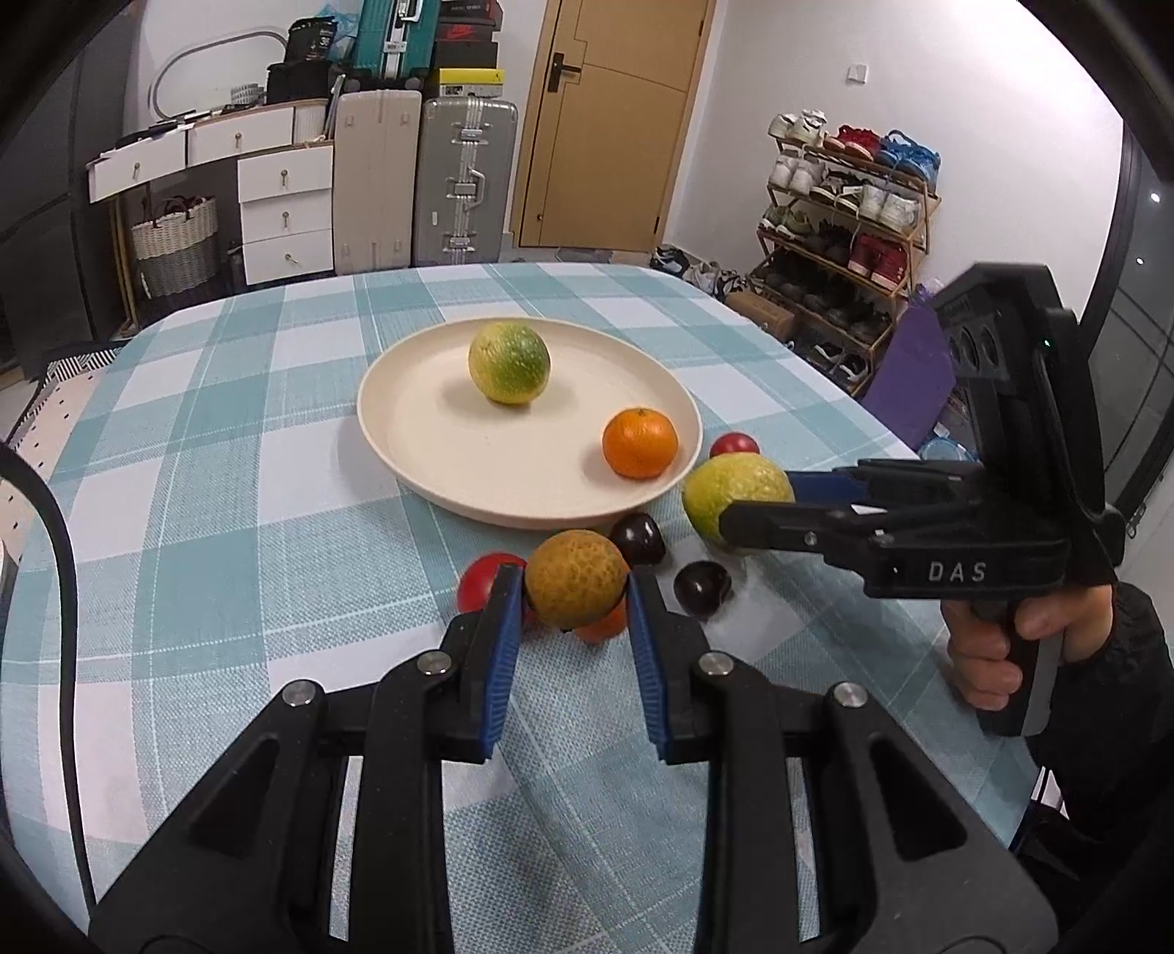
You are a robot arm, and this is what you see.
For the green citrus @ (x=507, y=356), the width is 4.7 centimeters.
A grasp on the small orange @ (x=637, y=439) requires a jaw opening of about 4.0 centimeters.
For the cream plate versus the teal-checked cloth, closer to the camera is the teal-checked cloth.
